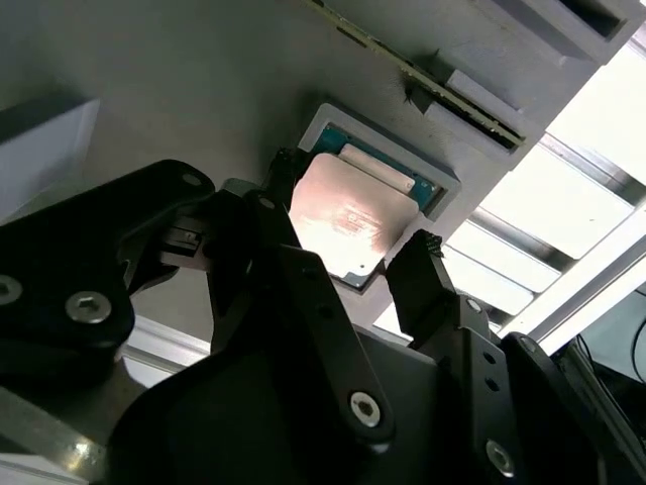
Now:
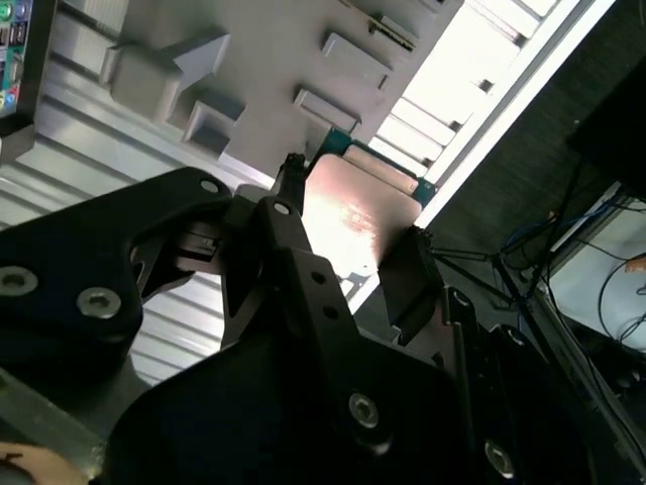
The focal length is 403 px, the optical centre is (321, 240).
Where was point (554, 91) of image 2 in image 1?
hidden
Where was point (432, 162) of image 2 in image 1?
[509, 314]
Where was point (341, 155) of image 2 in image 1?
moved
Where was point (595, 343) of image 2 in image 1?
[620, 385]
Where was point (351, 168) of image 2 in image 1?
moved
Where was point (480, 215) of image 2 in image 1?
hidden
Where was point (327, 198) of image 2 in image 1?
moved
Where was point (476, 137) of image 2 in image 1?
[599, 280]
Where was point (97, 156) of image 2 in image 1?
out of view
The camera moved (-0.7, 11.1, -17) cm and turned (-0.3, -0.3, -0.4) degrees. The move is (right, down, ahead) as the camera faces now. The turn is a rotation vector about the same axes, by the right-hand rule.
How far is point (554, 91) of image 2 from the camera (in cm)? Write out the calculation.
Match in image 1: hidden, so can't triangulate
Estimated depth ≈ 113.5 cm
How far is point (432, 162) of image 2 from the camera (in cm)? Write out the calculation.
Match in image 1: (509, 314)
Lens distortion: small
With the camera's turn undone = (509, 314) rotated by (0.3, 0.3, 0.4) degrees = (511, 313)
Shift in y = 313 − 162 = 151 px
Pixels from centre = 313 − 240 = 73 px
Depth = (focal length × move down − pixels from centre × move ahead) / shift = (403 × 11.1 − 73 × (-17)) / 151 = (4473.3 − (-1241)) / 151 = 5714.3 / 151 = 37.8 cm
